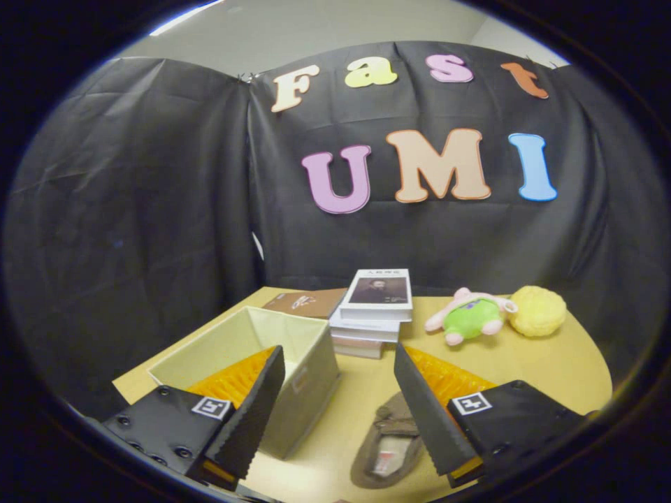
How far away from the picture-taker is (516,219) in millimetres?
653

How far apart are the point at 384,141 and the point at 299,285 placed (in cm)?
83.5

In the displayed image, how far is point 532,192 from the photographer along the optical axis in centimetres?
59.7

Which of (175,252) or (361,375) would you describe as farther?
(175,252)

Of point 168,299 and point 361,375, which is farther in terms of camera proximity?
point 168,299

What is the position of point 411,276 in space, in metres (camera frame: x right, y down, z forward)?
(0.303, 0.112, 0.877)

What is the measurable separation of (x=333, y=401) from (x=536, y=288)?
60.7 cm

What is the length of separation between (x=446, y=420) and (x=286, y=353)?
416 millimetres

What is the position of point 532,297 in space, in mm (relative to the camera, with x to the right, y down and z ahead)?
(509, 130, 419)

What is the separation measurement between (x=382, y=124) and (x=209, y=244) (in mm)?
899

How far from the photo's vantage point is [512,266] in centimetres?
69.2

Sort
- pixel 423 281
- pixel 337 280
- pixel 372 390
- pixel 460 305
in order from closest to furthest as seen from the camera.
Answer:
pixel 372 390, pixel 460 305, pixel 423 281, pixel 337 280

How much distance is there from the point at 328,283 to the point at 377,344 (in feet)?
1.969

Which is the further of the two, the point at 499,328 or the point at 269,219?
the point at 269,219

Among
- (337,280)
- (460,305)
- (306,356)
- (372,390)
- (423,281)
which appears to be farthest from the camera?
(337,280)

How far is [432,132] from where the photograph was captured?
0.704 metres

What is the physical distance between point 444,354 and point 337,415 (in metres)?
0.278

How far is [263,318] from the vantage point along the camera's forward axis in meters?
0.410

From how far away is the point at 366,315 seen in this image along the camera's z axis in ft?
1.611

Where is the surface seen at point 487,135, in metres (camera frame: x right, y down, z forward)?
(0.569, -0.519, 0.617)

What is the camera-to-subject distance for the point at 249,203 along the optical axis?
3.426 feet

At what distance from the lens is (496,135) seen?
0.602 meters

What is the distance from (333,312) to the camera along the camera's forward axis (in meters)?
0.550
